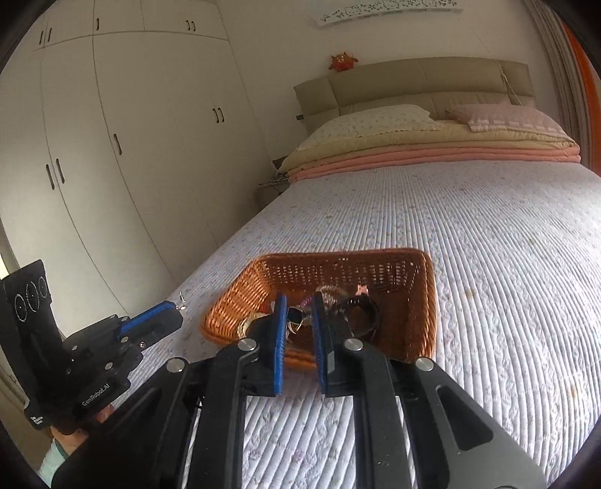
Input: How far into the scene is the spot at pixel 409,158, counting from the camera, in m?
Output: 0.903 m
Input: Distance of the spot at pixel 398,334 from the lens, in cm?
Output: 24.6 cm
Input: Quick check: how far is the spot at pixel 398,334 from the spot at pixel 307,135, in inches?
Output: 72.3 in
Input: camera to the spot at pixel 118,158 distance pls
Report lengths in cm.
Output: 84.4 cm
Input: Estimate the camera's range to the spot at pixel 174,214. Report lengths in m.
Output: 1.195 m
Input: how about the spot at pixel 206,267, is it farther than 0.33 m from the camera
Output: yes
